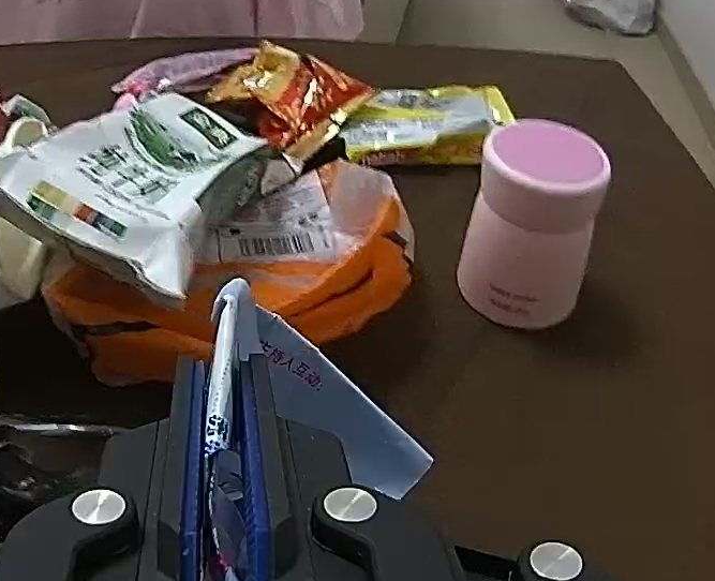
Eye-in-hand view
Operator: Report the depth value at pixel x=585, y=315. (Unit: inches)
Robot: around 10.5 inches
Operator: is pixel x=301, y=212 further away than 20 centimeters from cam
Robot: yes
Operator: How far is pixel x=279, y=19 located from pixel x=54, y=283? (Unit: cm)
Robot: around 43.5 centimeters
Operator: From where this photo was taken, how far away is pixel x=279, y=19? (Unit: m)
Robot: around 0.559 meters
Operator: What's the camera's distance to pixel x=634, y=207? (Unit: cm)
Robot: around 32.7 centimeters
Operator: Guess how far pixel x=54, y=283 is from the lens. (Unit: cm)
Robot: around 19.9 centimeters
